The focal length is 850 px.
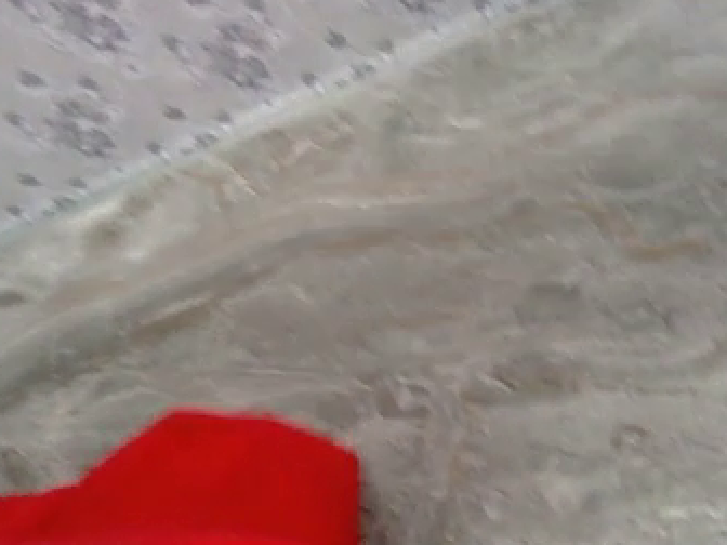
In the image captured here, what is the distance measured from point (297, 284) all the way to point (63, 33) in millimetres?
203

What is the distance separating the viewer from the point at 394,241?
0.446 m

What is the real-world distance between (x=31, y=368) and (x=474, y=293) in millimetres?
276

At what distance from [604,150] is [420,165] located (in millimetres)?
99

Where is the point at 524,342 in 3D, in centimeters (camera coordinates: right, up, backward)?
(7.4, -3.2, -38.4)

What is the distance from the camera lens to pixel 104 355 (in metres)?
0.489

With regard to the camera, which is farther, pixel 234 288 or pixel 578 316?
pixel 234 288

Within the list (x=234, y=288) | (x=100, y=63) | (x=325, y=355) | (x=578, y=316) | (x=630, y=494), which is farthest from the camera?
(x=100, y=63)

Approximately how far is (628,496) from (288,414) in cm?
16.8

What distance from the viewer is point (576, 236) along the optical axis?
40.2 cm

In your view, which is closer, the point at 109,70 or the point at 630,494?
the point at 630,494

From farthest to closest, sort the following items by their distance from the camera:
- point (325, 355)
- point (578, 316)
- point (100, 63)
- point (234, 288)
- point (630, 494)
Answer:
point (100, 63) → point (234, 288) → point (325, 355) → point (578, 316) → point (630, 494)

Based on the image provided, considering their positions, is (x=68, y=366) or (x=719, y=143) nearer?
(x=719, y=143)

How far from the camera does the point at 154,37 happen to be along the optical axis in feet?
1.676

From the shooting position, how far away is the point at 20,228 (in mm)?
588

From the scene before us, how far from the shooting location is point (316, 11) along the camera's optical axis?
51.3 cm

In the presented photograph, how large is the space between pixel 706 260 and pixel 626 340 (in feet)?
0.166

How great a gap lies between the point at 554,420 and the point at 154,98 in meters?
0.332

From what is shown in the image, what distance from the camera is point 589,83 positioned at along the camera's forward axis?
450mm

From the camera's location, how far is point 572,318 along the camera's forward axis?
38.1 cm

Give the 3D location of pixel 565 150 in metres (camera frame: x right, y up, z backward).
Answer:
(0.103, 0.062, -0.433)

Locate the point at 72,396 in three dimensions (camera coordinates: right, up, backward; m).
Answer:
(-0.166, -0.071, -0.481)

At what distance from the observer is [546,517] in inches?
13.29
